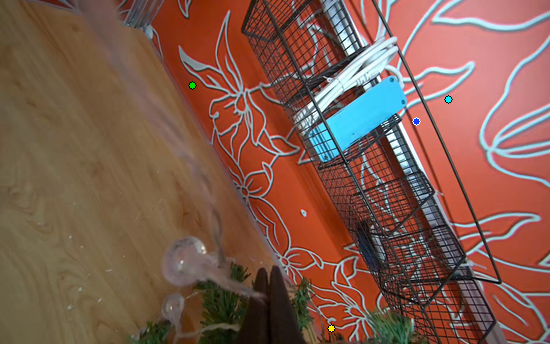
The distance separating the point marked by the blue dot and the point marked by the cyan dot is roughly 5.1 cm.
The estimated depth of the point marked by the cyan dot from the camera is 32.1 cm.
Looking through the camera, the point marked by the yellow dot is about 59.8 cm away.
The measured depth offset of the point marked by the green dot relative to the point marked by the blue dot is 17.3 cm.
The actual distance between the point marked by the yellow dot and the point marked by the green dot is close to 78.8 cm.
